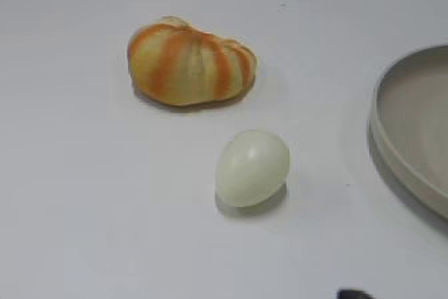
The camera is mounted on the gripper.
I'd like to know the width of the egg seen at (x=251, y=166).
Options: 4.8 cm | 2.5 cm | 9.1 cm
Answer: 4.8 cm
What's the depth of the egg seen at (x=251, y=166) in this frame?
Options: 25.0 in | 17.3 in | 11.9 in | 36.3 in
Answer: 17.3 in
